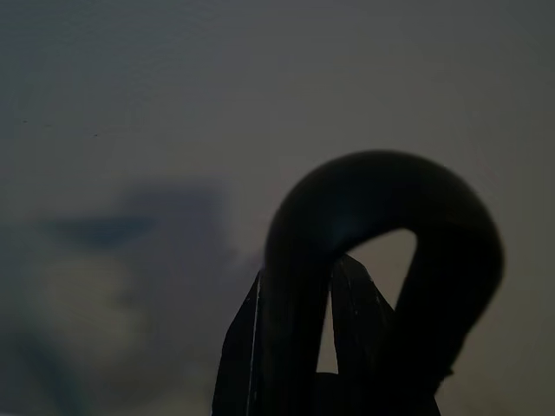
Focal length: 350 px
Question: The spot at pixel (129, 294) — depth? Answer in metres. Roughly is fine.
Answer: 0.26 m.

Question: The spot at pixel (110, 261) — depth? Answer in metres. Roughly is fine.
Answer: 0.25 m.

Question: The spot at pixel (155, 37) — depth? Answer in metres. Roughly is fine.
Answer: 0.19 m.

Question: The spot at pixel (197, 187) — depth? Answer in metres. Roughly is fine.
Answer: 0.21 m.

